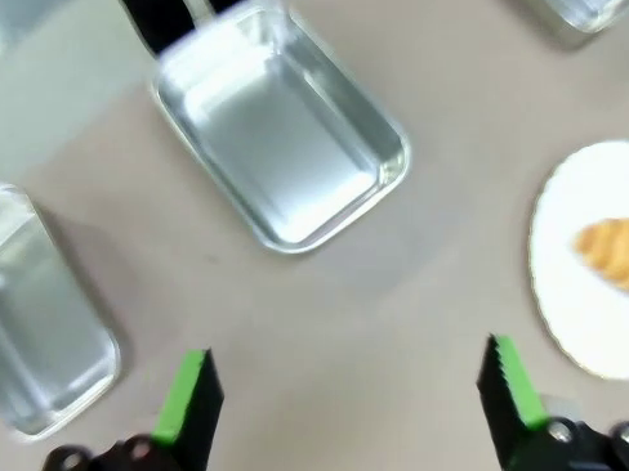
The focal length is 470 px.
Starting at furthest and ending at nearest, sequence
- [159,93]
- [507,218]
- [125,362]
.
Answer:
[507,218] > [125,362] > [159,93]

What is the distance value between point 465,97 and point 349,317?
22.0 cm

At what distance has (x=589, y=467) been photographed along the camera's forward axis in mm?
84

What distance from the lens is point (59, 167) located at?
1.232 feet

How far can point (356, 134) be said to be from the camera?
0.378 m

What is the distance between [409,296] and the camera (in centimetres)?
36.8

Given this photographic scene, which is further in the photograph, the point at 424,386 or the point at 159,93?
the point at 424,386

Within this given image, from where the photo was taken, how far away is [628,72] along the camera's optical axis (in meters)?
0.406

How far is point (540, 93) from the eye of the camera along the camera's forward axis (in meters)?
0.397

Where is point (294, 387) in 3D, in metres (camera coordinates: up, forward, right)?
(-0.120, 0.355, -0.016)

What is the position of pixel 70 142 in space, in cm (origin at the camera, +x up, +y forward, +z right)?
(8.4, 37.9, -22.1)

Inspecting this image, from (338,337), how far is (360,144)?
0.516 ft

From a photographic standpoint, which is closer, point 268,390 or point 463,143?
point 268,390

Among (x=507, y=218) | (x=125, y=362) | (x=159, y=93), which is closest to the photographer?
(x=159, y=93)

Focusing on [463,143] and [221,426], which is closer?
[221,426]

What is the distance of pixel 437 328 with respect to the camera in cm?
36.5

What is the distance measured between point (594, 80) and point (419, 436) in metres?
0.385

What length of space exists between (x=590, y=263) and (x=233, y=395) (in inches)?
12.52

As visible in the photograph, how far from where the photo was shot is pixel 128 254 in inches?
14.44

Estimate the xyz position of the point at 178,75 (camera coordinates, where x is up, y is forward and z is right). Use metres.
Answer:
(0.126, 0.344, -0.107)

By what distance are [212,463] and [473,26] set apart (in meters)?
0.461

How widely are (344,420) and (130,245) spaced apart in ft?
0.738

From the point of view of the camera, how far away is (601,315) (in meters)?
0.359
